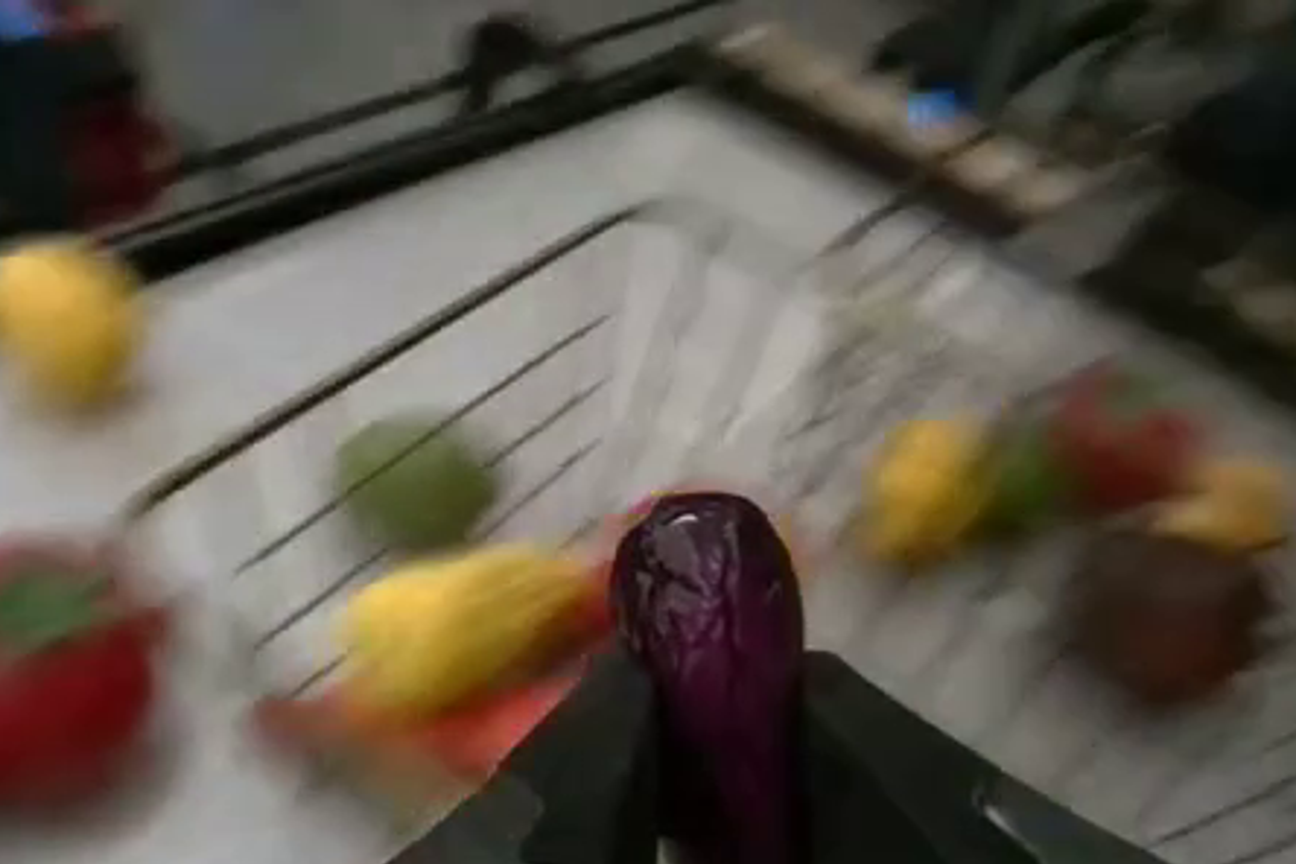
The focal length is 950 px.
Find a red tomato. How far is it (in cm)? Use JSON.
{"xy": [7, 658], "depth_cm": 23.2}
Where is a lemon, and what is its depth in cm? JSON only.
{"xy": [48, 305], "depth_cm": 34.3}
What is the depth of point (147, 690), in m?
0.26
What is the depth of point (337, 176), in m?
0.50
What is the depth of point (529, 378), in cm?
44.5
